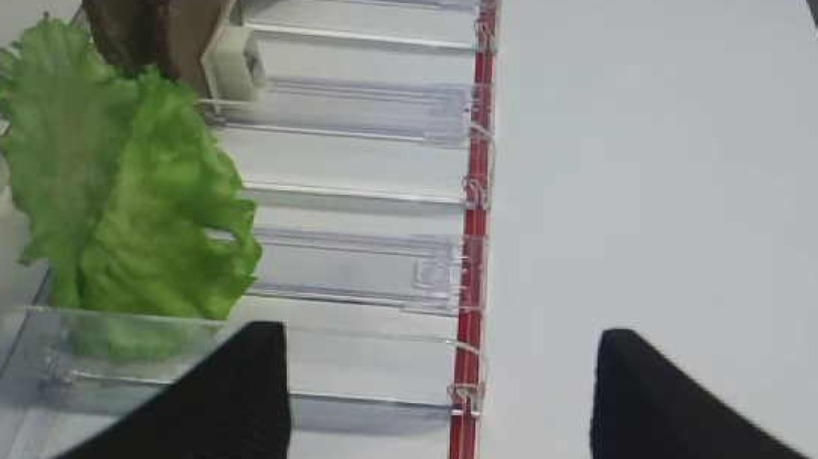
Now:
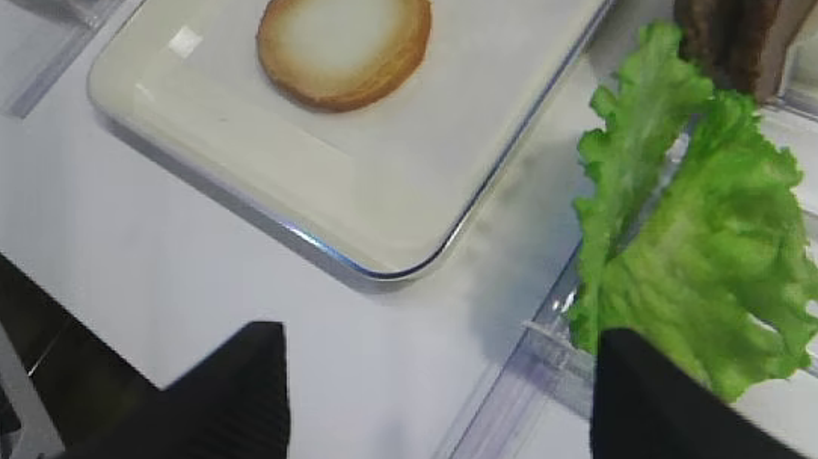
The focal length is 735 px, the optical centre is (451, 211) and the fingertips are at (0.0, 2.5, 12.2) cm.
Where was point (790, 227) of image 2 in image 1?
[200, 135]
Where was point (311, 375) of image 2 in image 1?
out of view
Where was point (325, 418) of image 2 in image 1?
out of view
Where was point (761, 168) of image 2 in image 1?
[168, 100]
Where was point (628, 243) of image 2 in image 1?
[98, 224]
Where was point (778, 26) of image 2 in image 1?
[176, 31]
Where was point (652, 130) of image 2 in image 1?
[97, 135]
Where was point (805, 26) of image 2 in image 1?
[210, 45]
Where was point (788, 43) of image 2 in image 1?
[199, 55]
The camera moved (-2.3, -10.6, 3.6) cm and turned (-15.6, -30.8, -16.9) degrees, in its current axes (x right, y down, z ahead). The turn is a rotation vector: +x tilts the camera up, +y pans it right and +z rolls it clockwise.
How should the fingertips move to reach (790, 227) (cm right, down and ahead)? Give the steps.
Match in image 1: (200, 135)
Lens distortion: small
Without the rotation = (200, 135) rotated by (15.6, 30.8, 16.9) degrees = (667, -90)
Shift in y = -90 - 227 = -317 px
Pixels from centre = -90 - 211 = -301 px
Depth = (focal length * move down - pixels from centre * move ahead) / shift = (735 * (-10.6) - (-301) * 3.6) / (-317) = (-7791 - (-1083.6)) / (-317) = -6707.4 / (-317) = 21.2 cm
Right of the camera = (x - centre x) * depth / focal length = (790 - 451) * 21.2 / 735 = 9.8 cm
Down from the camera = (y - centre y) * depth / focal length = (227 - 211) * 21.2 / 735 = 0.5 cm
Offset = (right, down, depth) - fingertips = (9.8, 0.5, 21.2) - (0.0, 2.5, 12.2) = (9.8, -2.0, 9.0) cm
If I closed now, would that point be between the fingertips? no
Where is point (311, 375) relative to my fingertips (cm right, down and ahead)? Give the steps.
Match in image 1: out of view, so can't triangulate
Estimated depth: about 33.6 cm
Right of the camera = (x - centre x) * depth / focal length = (311 - 451) * 33.6 / 735 = -6.4 cm
Down from the camera = (y - centre y) * depth / focal length = (375 - 211) * 33.6 / 735 = 7.5 cm
Offset = (right, down, depth) - fingertips = (-6.4, 7.5, 33.6) - (0.0, 2.5, 12.2) = (-6.4, 5.0, 21.4) cm
If I closed now, would that point be between the fingertips? no
